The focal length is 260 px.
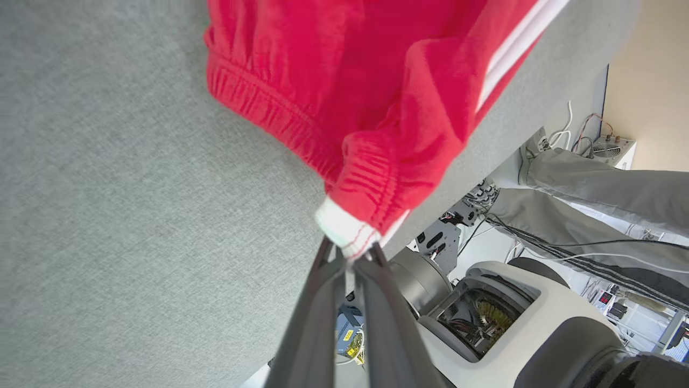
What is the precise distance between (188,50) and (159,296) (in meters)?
0.15

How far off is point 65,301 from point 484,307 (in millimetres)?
461

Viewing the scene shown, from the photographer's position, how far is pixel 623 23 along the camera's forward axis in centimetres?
31.0

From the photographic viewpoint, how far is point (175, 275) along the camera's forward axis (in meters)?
0.16

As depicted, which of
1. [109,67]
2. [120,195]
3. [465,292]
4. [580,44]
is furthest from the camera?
[465,292]

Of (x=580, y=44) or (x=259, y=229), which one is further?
(x=580, y=44)

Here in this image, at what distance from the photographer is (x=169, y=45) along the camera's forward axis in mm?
117

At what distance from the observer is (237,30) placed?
0.389 ft

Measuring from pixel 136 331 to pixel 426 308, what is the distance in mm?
448

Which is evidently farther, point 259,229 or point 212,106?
point 259,229

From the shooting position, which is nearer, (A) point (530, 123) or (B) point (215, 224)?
(B) point (215, 224)

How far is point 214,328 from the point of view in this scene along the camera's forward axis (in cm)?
19.8

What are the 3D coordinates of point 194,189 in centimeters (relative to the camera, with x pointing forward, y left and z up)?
(14.7, 8.6, 0.9)

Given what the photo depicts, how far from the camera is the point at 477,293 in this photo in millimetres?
409

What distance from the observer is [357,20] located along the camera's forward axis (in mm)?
150

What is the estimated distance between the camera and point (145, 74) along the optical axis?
117mm

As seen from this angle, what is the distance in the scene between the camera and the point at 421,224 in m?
0.28

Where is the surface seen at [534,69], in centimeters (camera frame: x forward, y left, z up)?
(24.8, -18.4, 13.3)

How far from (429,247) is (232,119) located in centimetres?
58.5

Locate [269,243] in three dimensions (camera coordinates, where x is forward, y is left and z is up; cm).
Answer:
(18.7, 5.4, -2.7)

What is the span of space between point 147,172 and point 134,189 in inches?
0.46

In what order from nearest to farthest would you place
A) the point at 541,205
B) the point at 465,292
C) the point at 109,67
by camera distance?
1. the point at 109,67
2. the point at 465,292
3. the point at 541,205

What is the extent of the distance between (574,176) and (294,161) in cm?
89.1
